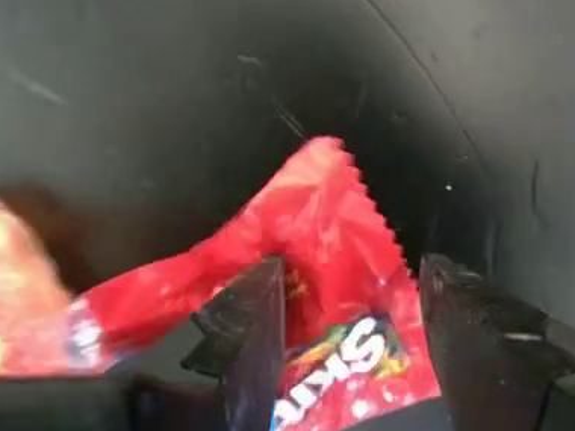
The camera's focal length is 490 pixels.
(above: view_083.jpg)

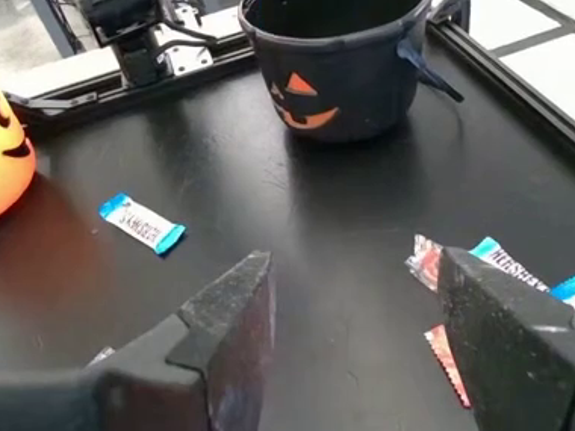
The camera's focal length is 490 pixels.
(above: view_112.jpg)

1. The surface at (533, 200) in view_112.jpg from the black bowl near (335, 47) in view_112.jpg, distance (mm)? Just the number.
215
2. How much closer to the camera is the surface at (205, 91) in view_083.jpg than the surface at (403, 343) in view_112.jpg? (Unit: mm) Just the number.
250
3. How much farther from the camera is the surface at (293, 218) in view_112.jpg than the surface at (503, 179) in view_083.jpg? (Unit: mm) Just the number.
348
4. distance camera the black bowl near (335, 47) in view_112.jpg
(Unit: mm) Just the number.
388
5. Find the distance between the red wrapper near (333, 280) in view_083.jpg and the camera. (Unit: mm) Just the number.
102
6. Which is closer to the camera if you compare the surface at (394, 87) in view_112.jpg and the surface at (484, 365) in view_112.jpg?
surface at (484, 365) in view_112.jpg
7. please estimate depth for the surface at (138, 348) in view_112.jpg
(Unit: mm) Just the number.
66
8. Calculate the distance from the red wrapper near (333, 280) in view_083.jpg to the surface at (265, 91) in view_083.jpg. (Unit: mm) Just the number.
42
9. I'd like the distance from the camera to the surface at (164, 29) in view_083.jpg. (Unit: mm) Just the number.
101
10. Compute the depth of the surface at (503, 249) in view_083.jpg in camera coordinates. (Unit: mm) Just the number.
109
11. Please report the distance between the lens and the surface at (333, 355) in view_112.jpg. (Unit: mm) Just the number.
358
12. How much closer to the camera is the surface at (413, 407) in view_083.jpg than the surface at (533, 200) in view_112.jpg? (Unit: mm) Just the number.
294
